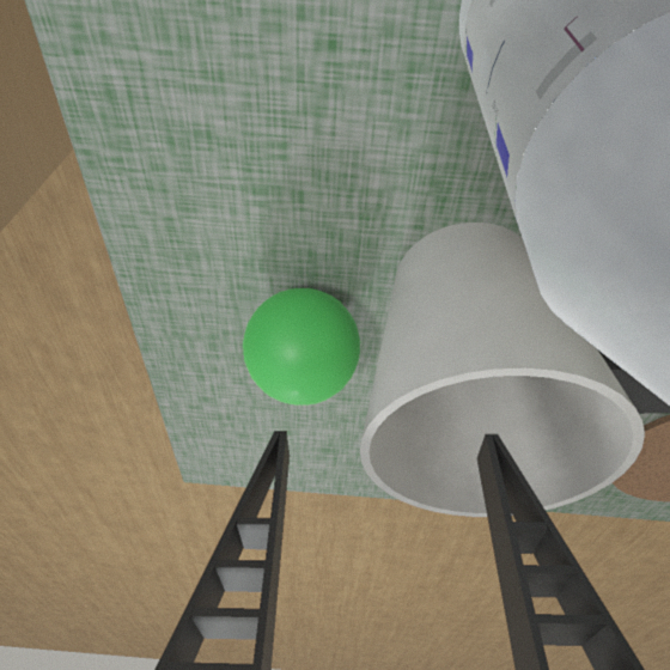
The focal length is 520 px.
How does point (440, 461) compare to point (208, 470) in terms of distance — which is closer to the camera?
point (440, 461)

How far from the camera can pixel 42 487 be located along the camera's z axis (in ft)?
6.597

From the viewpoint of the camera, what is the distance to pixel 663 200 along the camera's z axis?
0.061 metres

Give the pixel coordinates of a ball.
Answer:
(302,346)

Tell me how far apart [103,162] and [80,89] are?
27 millimetres

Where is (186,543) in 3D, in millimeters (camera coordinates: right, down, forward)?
(-663, 929, 2320)

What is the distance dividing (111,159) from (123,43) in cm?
4.4

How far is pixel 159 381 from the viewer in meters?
0.296

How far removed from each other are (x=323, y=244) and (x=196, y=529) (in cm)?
223.5

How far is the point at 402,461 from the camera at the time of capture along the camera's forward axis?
0.199 meters

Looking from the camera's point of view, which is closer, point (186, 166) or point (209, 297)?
point (186, 166)

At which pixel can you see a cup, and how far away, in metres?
(485,330), 0.153 metres

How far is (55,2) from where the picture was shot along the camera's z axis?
0.531 ft

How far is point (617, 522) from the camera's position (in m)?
1.920

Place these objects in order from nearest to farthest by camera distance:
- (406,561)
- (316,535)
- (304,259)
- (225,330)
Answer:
(304,259)
(225,330)
(316,535)
(406,561)

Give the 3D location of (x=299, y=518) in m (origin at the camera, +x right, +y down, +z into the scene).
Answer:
(-0.140, 0.728, 2.065)

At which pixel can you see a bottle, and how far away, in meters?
(585,160), 0.069 meters

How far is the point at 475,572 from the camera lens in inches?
92.45

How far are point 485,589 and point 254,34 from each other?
2.769 m

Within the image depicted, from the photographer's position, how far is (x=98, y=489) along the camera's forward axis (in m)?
1.996
